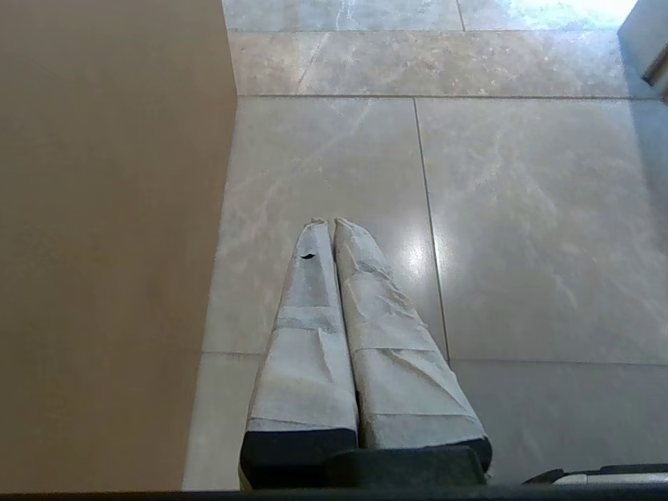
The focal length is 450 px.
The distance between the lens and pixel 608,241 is 87.9 centimetres.
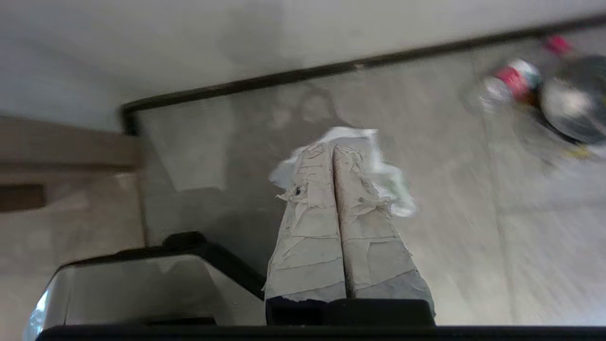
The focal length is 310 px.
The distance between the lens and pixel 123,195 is 74.9 centimetres.
